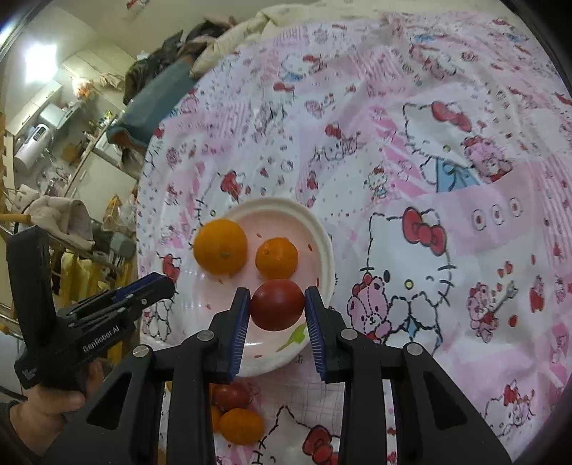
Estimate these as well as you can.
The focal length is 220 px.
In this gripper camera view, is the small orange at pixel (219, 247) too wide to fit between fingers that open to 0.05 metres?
Yes
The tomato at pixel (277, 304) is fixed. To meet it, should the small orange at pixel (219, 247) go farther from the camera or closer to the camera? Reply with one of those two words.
Closer
